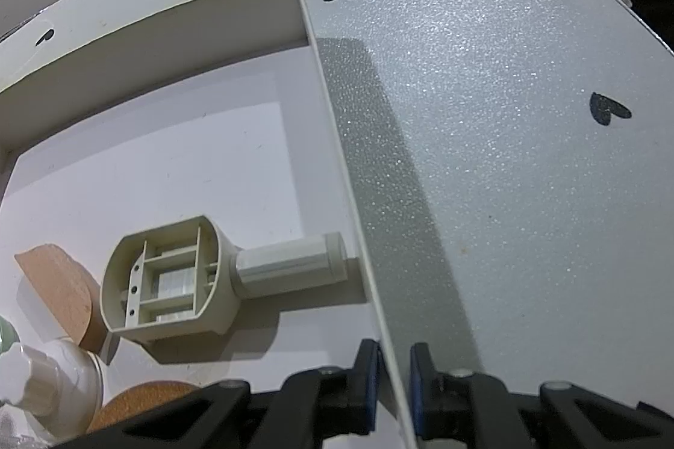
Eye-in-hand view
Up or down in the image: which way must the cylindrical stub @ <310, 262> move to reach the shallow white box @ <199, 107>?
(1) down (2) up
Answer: (2) up
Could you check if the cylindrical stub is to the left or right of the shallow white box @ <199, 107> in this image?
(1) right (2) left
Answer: (1) right
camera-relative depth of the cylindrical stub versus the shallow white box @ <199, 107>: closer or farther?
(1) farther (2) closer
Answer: (2) closer
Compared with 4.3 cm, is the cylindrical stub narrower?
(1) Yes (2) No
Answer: (1) Yes
